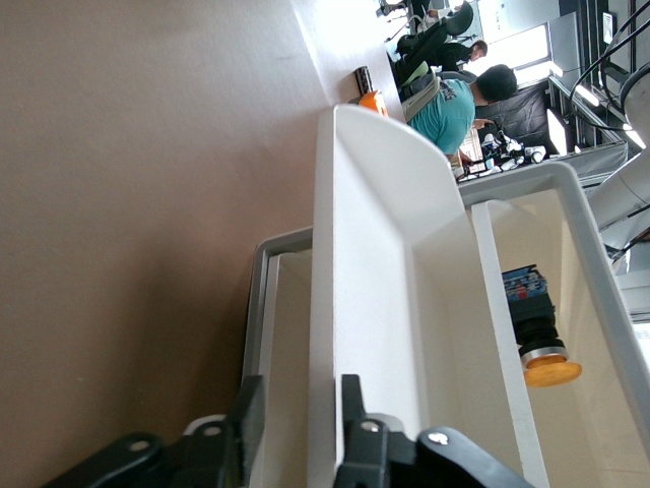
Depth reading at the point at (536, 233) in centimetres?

33.1 cm

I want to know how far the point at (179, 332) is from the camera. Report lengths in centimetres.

28.1 cm

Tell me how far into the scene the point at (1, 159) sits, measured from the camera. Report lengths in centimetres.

19.8 cm

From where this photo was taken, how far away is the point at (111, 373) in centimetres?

22.8 cm

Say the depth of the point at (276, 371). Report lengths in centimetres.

33.0 cm

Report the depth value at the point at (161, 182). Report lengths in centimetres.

29.4 cm

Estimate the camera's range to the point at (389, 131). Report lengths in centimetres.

26.4 cm

